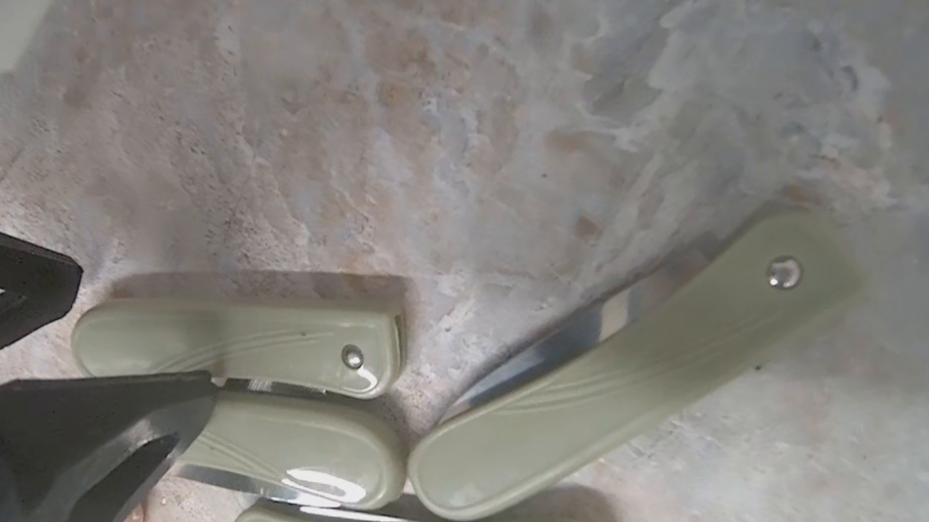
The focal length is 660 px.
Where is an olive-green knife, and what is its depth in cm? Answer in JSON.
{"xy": [698, 324], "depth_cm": 13.3}
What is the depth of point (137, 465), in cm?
15.4
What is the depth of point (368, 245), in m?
0.17
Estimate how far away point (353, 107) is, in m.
0.16
